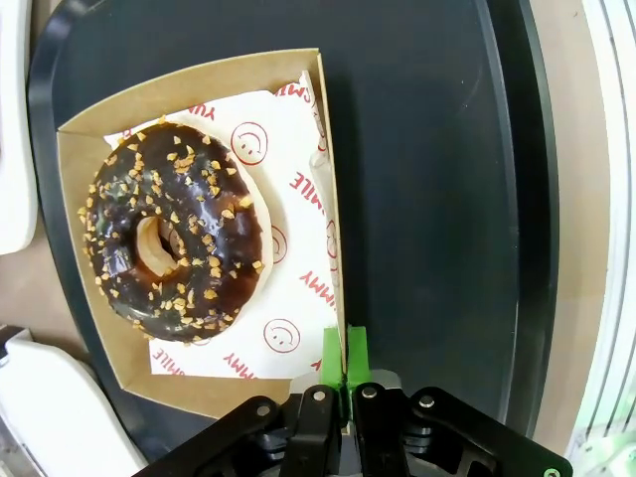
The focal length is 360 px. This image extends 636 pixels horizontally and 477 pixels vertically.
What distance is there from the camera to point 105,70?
0.511ft

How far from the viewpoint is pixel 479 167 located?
133mm

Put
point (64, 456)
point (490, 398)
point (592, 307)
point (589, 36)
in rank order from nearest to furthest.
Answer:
point (589, 36) → point (592, 307) → point (490, 398) → point (64, 456)

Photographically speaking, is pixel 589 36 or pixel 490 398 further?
pixel 490 398

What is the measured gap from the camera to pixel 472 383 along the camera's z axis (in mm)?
160

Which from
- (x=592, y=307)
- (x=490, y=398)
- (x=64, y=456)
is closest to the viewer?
(x=592, y=307)

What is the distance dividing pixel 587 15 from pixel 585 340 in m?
0.151

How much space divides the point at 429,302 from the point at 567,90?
110mm

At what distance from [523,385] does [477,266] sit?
0.229ft

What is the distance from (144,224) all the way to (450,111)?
0.130 meters

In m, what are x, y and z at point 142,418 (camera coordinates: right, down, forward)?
(-0.130, 0.130, 0.224)

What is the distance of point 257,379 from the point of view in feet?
0.534

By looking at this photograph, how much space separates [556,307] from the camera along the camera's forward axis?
137 millimetres

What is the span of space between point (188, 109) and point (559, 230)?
0.538 ft

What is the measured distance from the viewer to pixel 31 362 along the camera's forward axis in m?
0.221

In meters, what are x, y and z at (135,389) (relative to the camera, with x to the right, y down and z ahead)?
(-0.096, 0.077, 0.163)

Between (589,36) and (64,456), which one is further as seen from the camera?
(64,456)

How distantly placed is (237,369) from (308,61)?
138 millimetres

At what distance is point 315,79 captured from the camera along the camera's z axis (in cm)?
12.2

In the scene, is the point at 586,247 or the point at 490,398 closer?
the point at 586,247

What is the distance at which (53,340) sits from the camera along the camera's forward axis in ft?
0.773

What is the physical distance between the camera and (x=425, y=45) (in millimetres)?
124

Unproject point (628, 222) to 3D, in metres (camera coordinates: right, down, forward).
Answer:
(0.140, -0.010, 0.119)
